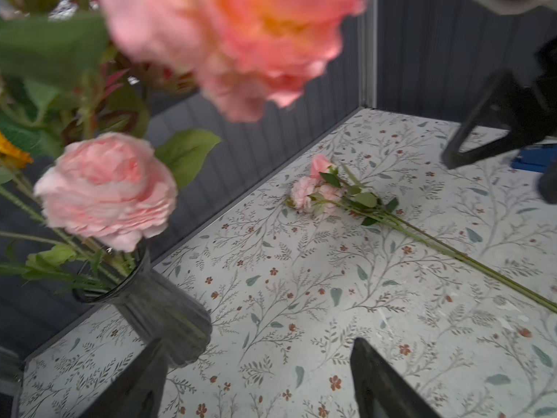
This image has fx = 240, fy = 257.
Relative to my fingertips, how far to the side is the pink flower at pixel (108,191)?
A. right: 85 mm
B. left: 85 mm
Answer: B
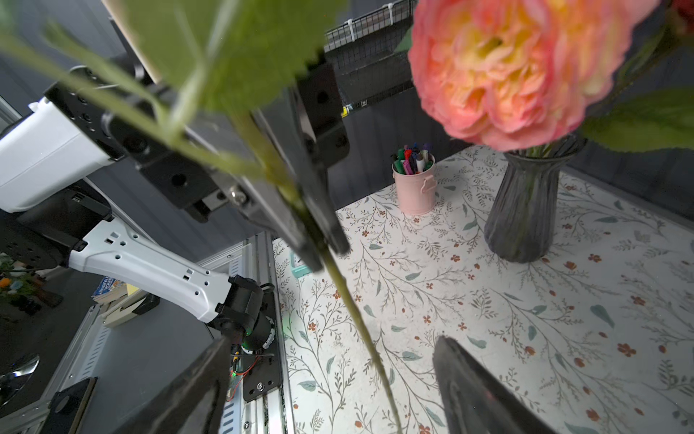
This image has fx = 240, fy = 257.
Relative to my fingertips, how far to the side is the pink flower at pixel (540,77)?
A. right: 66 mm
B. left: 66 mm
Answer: A
